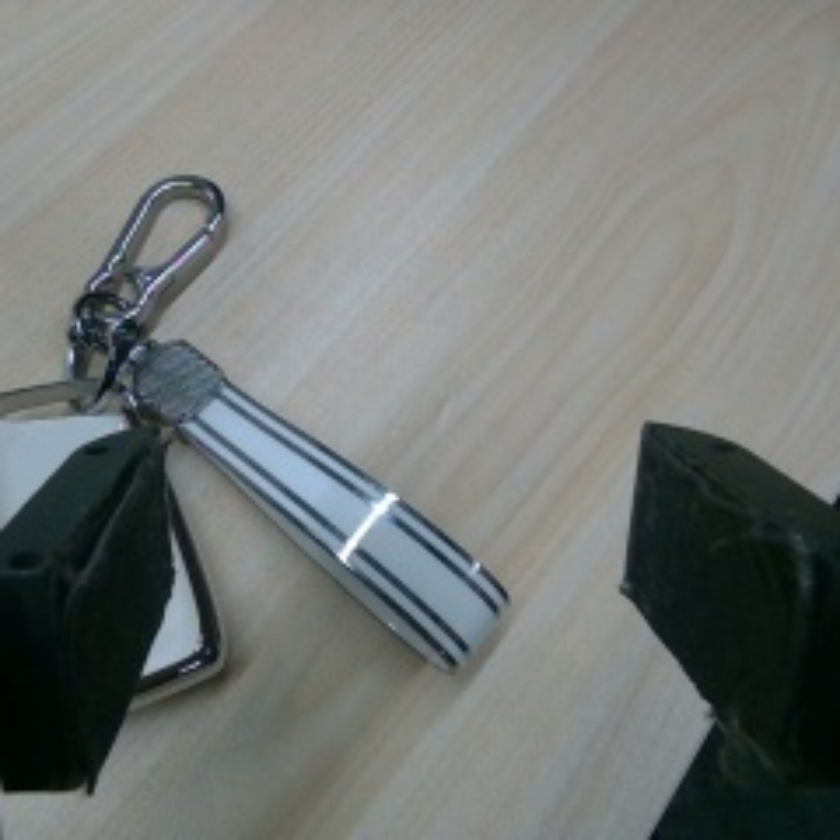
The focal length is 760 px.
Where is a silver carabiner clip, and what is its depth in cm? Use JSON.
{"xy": [127, 288], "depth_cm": 17.9}
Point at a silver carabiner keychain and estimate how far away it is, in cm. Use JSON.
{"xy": [428, 589], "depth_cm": 13.7}
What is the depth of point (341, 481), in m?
0.14
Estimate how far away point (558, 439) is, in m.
0.17
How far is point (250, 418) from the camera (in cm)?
15.5
